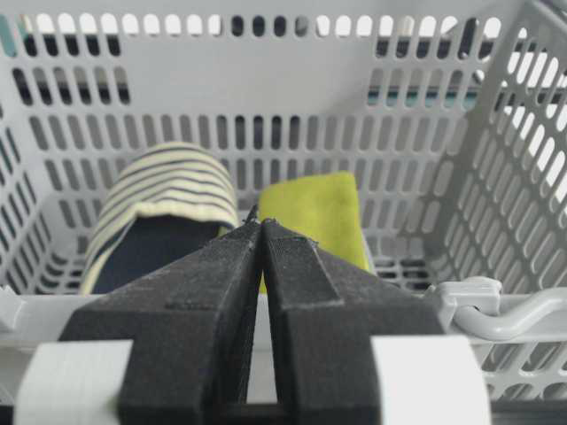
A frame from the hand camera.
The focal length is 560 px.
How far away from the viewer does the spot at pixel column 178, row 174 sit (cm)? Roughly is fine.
Approx. 42 centimeters
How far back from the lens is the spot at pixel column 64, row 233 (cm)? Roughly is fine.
Approx. 51 centimeters
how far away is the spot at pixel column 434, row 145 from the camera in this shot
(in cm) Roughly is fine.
Approx. 48 centimeters
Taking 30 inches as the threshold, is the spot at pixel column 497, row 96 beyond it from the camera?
No
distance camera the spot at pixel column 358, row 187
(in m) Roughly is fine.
Approx. 0.50 meters
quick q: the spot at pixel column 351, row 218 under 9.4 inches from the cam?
No
